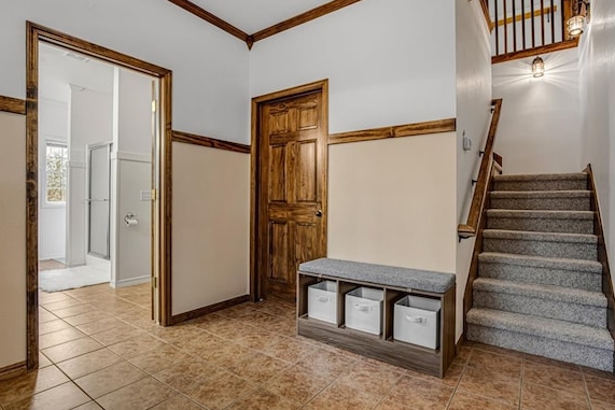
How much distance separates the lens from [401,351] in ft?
7.44

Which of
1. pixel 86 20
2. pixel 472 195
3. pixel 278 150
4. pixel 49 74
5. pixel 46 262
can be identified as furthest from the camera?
pixel 46 262

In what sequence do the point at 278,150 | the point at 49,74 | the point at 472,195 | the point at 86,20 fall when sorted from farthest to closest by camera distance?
the point at 49,74, the point at 278,150, the point at 472,195, the point at 86,20

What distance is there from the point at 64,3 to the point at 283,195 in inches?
92.0

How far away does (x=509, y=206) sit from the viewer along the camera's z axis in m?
3.69

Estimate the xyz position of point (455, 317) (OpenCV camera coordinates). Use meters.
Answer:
(1.04, 0.79, 2.37)

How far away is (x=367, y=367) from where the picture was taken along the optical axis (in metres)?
2.28

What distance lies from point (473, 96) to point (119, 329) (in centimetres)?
376

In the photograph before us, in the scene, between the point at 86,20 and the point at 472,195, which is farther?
the point at 472,195

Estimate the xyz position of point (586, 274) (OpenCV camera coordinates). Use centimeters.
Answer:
(219, 55, 263)

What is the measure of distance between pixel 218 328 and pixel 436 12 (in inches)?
123

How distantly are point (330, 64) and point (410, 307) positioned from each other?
7.37ft

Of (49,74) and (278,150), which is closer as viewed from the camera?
(278,150)

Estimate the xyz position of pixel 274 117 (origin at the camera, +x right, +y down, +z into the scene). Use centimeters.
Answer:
(-37, -97, 370)

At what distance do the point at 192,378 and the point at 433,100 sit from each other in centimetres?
254

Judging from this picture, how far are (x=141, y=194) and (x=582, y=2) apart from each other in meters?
5.62

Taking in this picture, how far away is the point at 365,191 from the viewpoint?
2.89 metres

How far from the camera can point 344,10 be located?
9.91 ft

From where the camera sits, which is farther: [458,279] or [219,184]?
[219,184]

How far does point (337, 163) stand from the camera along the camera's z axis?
3064mm

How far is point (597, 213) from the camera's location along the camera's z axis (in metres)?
2.87

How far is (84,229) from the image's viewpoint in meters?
5.57

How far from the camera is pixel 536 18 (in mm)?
5037
